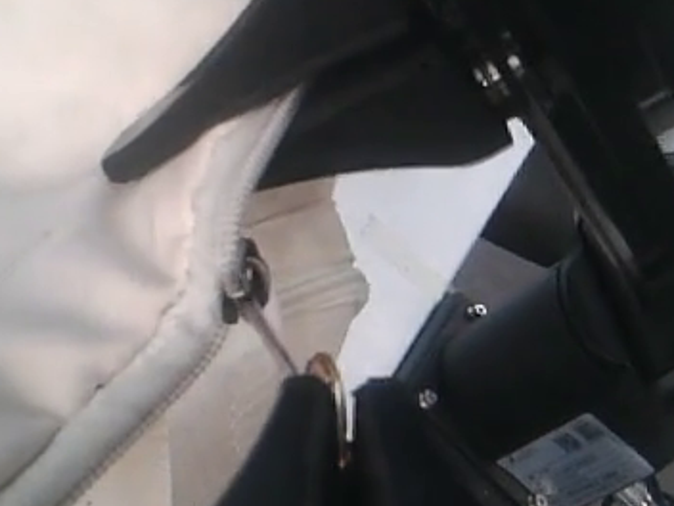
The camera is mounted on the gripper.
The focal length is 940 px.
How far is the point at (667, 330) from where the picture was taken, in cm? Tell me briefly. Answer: In camera coordinates, the point at (667, 330) has a depth of 35 centimeters.
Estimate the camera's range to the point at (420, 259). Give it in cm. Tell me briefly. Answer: The estimated depth of the point at (420, 259) from the camera is 52 centimeters.
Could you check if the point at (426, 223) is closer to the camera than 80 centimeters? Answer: yes
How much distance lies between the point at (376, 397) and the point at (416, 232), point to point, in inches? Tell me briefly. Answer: As the crow flies, the point at (376, 397) to the point at (416, 232) is 17 inches.
